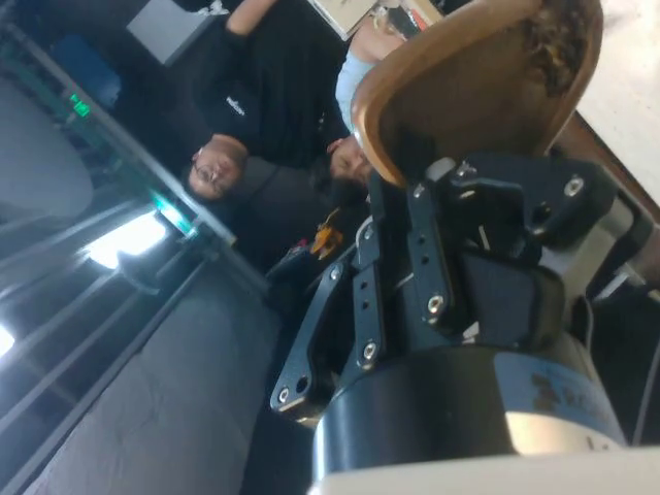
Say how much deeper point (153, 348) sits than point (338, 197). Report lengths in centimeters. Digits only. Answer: 120
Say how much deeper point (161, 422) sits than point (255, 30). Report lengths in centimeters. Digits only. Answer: 62
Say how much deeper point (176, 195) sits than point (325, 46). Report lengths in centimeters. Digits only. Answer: 225
